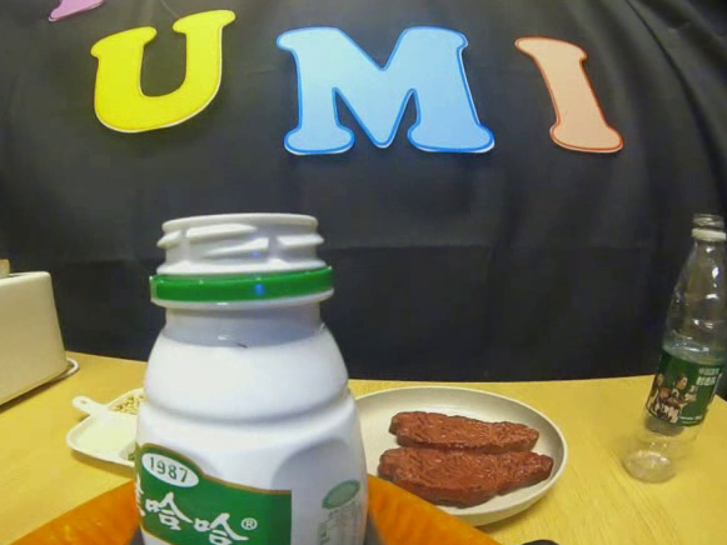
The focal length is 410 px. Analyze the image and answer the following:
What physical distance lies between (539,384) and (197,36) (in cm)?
87.3

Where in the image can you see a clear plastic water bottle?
[688,349]

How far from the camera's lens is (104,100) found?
2.099 feet

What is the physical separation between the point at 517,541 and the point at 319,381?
0.22m

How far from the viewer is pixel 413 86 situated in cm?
62.5

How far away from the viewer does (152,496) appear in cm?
6.8

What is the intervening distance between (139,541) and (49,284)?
51.2cm

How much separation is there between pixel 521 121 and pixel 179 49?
0.64 metres

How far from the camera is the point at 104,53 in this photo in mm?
638

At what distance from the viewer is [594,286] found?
24.86 inches

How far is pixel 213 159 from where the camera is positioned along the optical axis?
0.64 m

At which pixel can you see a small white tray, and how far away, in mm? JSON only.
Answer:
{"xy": [100, 430], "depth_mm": 288}

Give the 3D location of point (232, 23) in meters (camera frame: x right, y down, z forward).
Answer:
(-0.208, -0.569, 0.631)

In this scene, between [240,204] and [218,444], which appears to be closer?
[218,444]

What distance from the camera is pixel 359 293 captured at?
0.64 meters

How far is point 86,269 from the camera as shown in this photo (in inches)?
25.38

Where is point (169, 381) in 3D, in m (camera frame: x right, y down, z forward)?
(-0.038, 0.025, 0.073)

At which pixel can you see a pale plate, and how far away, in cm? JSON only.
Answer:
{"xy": [553, 451], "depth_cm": 26.5}

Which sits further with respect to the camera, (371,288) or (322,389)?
(371,288)

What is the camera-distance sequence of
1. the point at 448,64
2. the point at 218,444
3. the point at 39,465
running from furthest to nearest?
1. the point at 448,64
2. the point at 39,465
3. the point at 218,444
